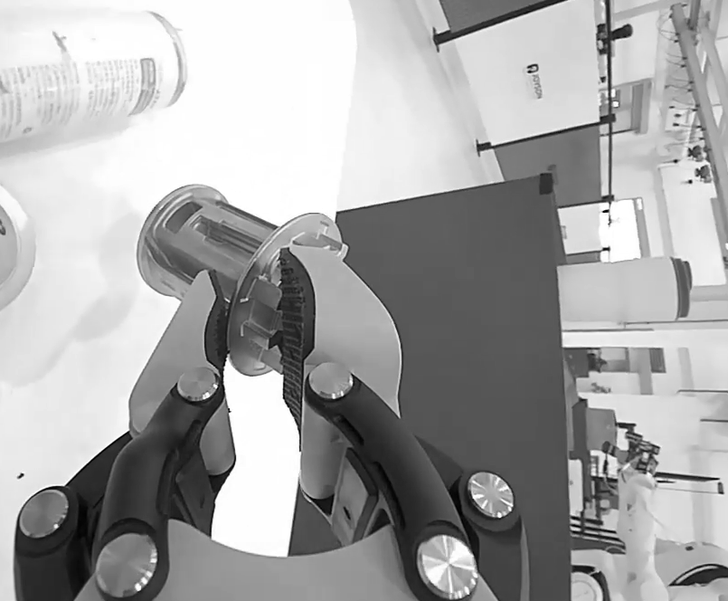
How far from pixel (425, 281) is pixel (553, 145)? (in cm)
Approximately 432.9 cm
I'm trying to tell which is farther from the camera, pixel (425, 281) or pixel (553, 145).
Pixel (553, 145)
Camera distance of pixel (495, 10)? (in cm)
Approximately 300.4 cm
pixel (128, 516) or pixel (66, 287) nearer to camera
Pixel (128, 516)
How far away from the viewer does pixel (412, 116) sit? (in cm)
Approximately 248.7 cm
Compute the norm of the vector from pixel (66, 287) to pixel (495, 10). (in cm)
Approximately 365.1 cm
